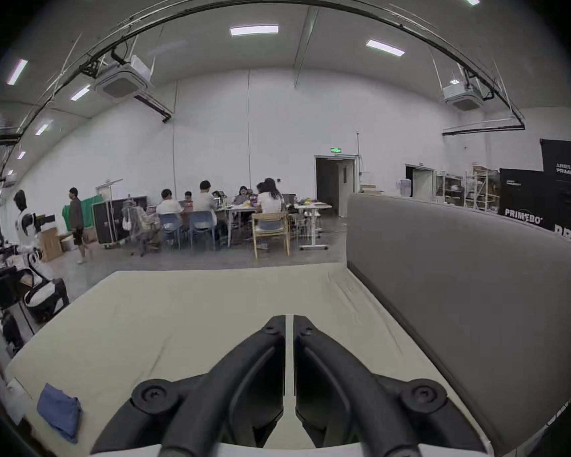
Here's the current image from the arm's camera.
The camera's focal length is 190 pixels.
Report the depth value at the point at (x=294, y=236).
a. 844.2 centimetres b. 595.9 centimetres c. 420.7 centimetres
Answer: c
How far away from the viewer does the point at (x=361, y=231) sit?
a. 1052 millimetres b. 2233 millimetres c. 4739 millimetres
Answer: a
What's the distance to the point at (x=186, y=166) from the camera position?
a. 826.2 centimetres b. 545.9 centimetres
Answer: b
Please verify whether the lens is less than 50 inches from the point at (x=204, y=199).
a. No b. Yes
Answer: a
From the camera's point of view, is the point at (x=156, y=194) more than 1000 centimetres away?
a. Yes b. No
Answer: b
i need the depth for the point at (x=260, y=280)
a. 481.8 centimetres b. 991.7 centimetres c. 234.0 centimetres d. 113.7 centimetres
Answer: d
